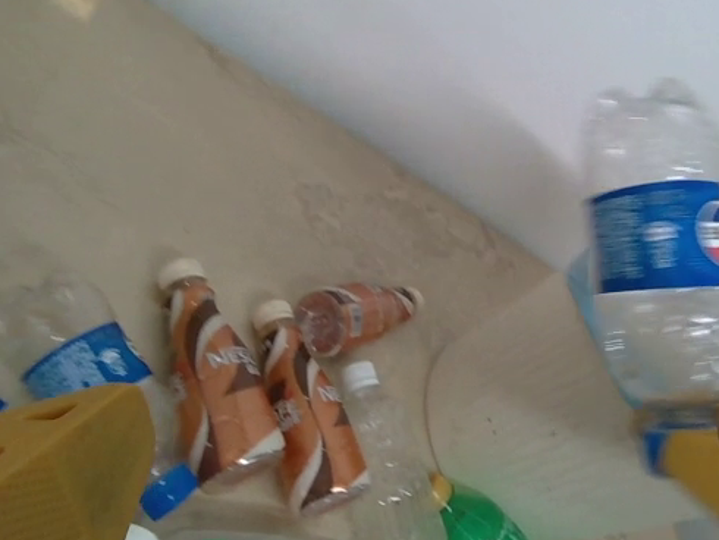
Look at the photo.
- Someone who gets it wrong says the blue-capped bottle located at 677,326 is on which side of the gripper in the camera view, left or right?
(A) left
(B) right
- (A) left
- Taking max over x of the image's centre point and the blue-capped bottle located at 677,326, which would be picked, the centre or the object?
(A) the centre
(B) the object
- (B) the object
- Seen from the wrist camera, if a straight sideways move brings the gripper against the blue cap located at 175,484, which side of the blue cap located at 175,484, left or right, gets touched?
(A) left
(B) right
- (B) right
- Would the blue-capped bottle located at 677,326 have a bigger row number than the blue cap located at 175,484 in an image array where row 0 is the top?
(A) no
(B) yes
- (A) no
